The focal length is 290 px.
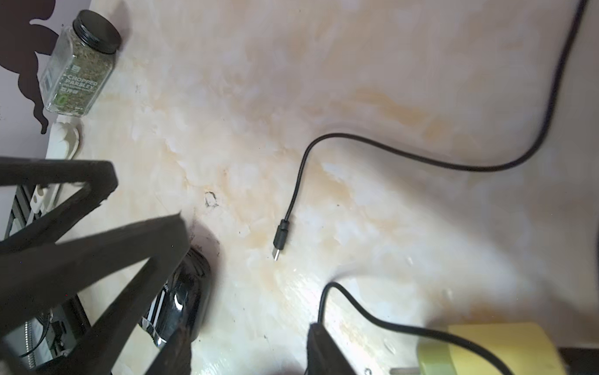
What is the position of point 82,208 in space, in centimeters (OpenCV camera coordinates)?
(-11.4, 1.0, 13.6)

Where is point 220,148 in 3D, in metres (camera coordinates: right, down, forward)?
(-0.062, -0.028, 0.218)

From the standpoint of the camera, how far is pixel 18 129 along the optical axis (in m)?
0.37

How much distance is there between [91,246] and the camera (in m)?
0.08

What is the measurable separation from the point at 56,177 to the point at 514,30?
217 millimetres

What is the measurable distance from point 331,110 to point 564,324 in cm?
13.3

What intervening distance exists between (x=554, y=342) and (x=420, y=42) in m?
0.13

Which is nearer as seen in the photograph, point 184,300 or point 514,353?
point 514,353

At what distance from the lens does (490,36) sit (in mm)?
148

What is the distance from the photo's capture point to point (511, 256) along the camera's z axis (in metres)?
0.15

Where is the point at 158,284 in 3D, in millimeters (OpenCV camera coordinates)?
(-53, 34, 103)

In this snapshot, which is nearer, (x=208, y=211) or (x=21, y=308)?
(x=21, y=308)

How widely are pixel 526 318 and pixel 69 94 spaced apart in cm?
39.2

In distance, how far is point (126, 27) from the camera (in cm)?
27.3

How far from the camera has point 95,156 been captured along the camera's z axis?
0.30 m

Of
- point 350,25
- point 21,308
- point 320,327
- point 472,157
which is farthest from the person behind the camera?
point 350,25

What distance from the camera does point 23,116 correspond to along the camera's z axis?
0.37 meters

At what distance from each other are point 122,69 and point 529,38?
0.32 m

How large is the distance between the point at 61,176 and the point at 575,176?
22.1cm

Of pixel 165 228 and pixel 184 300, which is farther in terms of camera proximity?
pixel 184 300

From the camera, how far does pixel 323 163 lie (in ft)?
0.60

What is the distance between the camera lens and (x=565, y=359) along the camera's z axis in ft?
0.42

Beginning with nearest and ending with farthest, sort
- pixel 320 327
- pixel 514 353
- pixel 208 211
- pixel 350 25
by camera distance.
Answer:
pixel 320 327, pixel 514 353, pixel 350 25, pixel 208 211
